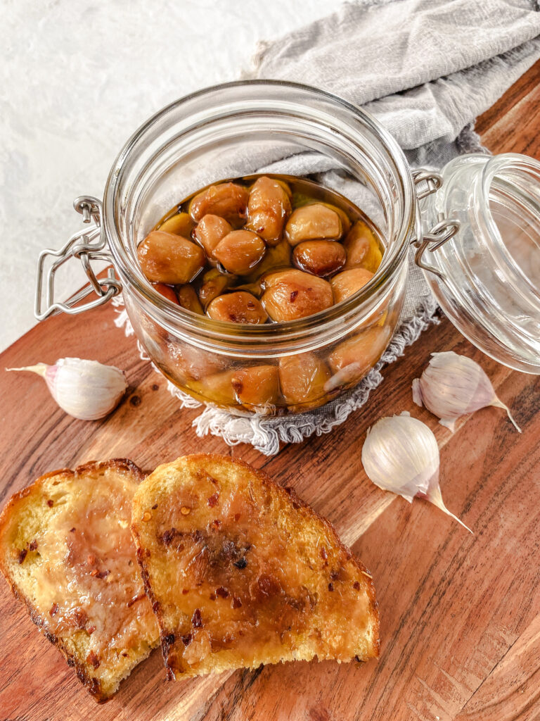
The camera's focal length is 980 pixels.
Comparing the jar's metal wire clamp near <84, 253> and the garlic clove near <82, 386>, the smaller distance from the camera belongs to the jar's metal wire clamp.
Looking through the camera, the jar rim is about 30 centimeters away.
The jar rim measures 10 centimeters across.
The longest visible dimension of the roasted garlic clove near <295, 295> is 2 centimeters.
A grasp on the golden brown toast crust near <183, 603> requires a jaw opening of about 7 centimeters.
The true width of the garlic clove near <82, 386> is 2 centimeters.
